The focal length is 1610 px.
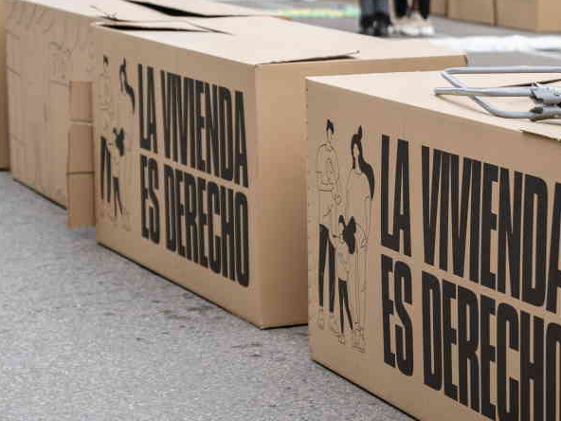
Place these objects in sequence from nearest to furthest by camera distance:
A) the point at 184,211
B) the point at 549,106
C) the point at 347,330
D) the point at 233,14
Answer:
1. the point at 549,106
2. the point at 347,330
3. the point at 184,211
4. the point at 233,14

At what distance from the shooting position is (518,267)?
394cm

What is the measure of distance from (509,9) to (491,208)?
12.0 m

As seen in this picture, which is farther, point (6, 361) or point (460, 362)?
point (6, 361)

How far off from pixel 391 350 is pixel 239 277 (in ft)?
3.57

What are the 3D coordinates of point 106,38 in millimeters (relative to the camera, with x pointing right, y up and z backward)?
(-696, 689, -6482)

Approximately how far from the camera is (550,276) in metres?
3.81

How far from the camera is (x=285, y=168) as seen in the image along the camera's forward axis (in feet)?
17.6

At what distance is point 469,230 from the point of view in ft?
13.6

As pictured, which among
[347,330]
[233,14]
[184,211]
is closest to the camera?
[347,330]

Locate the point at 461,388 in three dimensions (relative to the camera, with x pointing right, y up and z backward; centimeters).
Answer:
(48, -47, -428)

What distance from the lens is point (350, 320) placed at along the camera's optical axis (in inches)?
191

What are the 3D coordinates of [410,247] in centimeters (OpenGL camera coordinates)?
(36, -10, -445)

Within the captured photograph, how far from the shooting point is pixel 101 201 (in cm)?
674

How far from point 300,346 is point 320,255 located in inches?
17.3

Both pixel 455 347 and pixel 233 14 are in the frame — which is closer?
pixel 455 347

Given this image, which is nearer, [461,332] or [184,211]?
[461,332]

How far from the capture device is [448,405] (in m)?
4.35

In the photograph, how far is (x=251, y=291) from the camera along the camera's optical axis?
18.1 feet

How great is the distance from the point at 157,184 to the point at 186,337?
0.85 m

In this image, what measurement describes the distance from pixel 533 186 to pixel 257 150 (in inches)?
64.5

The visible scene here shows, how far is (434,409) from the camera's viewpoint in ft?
14.5

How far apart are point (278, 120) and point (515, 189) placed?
1539 millimetres
